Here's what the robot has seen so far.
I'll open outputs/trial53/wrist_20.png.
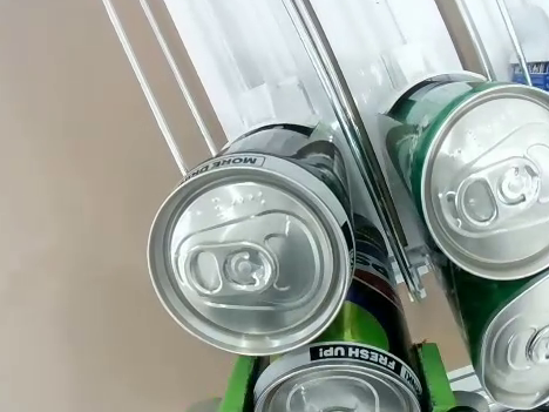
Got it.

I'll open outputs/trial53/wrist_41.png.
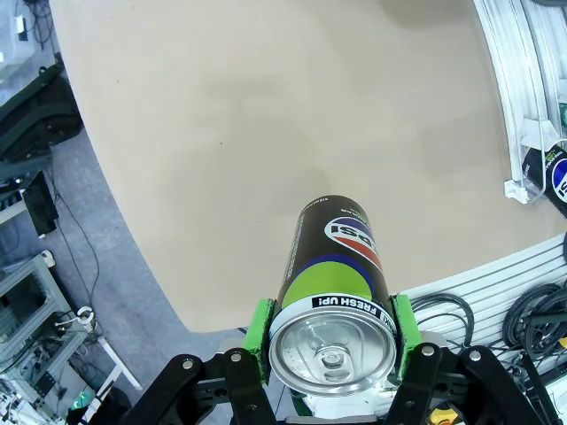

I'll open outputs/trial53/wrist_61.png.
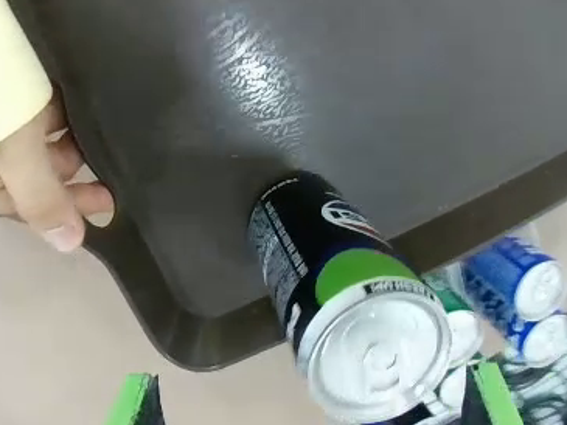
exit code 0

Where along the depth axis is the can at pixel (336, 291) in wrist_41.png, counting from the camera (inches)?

Its depth is about 4.7 inches.

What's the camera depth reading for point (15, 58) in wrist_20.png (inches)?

That's 10.1 inches.

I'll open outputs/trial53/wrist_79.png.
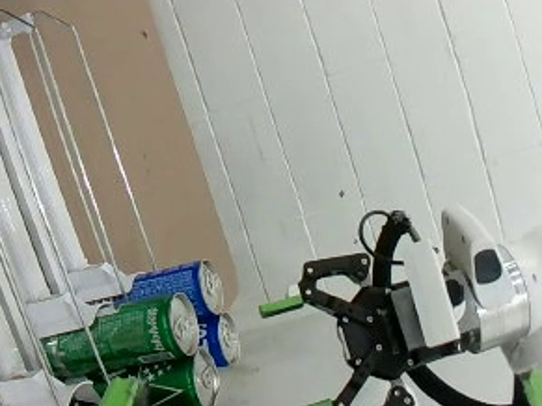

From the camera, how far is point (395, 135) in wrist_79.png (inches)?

Around 77.5 inches.

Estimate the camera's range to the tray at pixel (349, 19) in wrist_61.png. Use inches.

Approximately 10.9 inches.

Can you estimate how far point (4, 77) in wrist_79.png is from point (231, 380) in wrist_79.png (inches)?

Around 68.6 inches, point to point.

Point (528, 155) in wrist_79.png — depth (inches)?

It's 75.3 inches away.

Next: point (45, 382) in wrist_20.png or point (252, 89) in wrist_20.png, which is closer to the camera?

It looks like point (252, 89) in wrist_20.png is nearer.

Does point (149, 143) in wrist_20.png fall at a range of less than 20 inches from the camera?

yes

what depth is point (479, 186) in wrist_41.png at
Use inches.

About 13.5 inches from the camera.

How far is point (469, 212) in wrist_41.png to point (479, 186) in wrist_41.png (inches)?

It's about 1.4 inches.

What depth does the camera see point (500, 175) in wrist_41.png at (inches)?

The depth is 13.1 inches.

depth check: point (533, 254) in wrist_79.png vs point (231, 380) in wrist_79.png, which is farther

Farther: point (231, 380) in wrist_79.png

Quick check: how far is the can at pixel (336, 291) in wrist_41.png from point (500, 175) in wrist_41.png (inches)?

Estimated: 13.2 inches.

